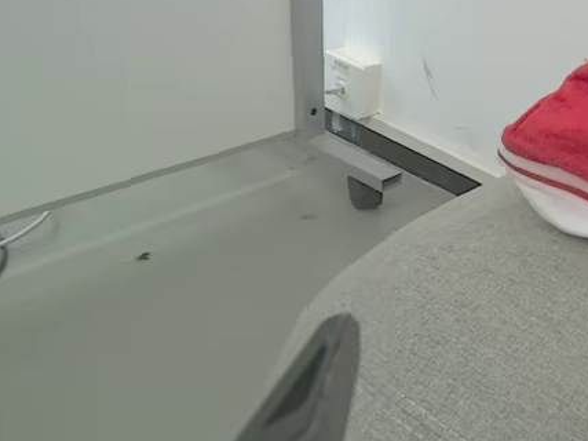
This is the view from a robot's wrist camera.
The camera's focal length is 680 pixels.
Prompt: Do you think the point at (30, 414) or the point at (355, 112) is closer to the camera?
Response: The point at (30, 414).

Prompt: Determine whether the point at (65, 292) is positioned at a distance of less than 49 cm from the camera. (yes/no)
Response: No.

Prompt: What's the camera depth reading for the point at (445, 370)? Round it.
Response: 27 cm.

